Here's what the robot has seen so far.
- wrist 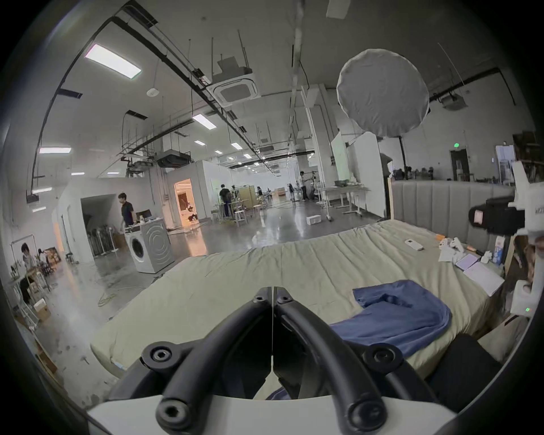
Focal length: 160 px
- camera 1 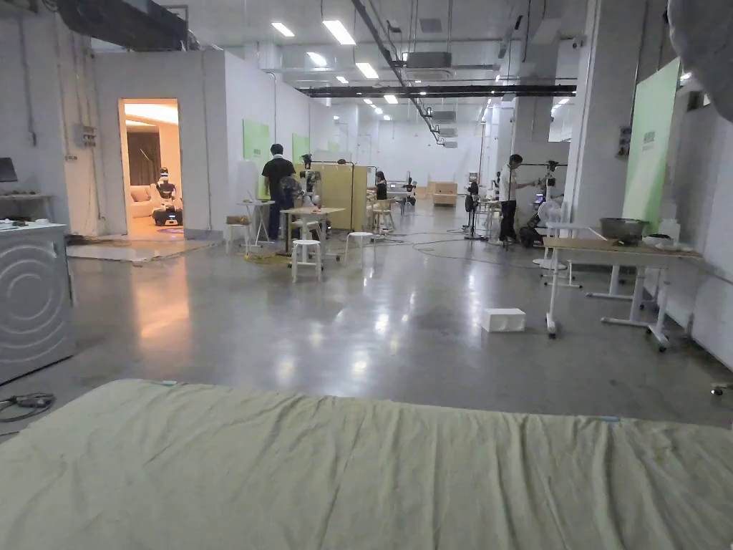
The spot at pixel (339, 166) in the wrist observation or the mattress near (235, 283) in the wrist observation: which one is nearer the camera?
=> The mattress near (235, 283) in the wrist observation.
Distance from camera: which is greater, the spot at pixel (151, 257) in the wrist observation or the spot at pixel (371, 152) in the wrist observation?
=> Looks like the spot at pixel (371, 152) in the wrist observation.
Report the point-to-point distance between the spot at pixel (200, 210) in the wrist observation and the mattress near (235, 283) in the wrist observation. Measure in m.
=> Estimated: 6.85 meters.
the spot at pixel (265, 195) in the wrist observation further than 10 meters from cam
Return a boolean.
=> false
